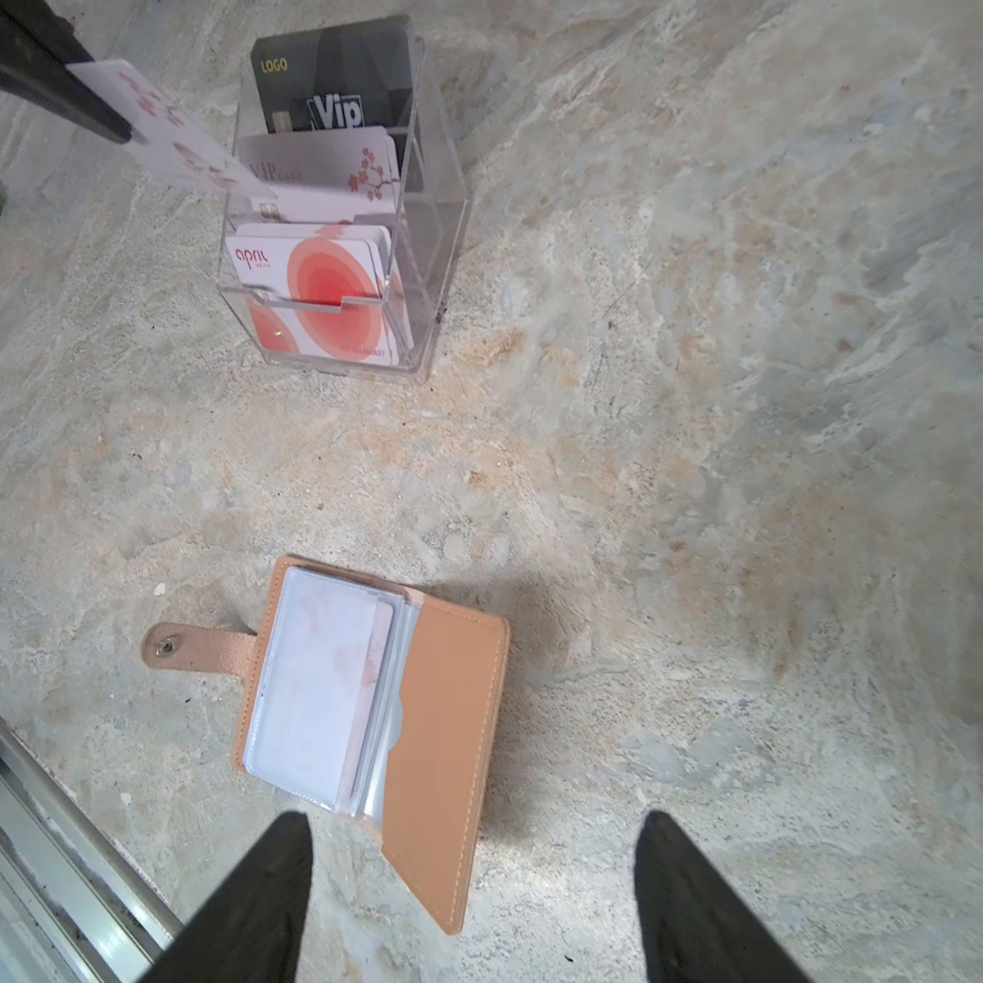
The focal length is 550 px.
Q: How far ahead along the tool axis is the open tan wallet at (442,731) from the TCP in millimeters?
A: Looking down the gripper's axis, the fingertips are behind the open tan wallet at (442,731) by 98 millimeters.
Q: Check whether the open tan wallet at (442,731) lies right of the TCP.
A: no
